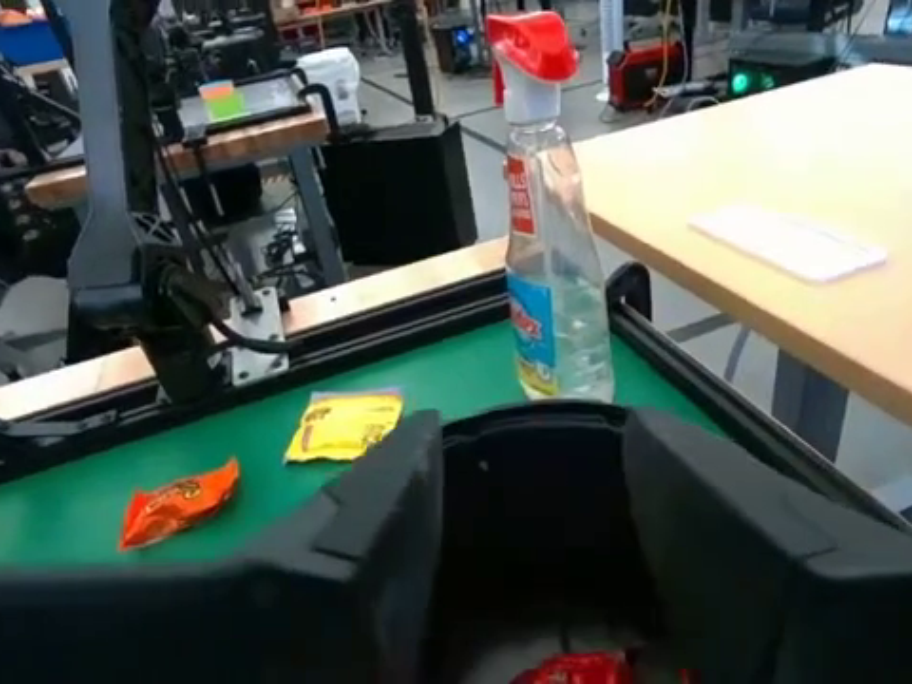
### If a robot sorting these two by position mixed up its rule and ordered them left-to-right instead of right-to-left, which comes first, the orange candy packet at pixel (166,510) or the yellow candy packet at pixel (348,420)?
The orange candy packet

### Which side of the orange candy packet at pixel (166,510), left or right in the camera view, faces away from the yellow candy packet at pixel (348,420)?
Left

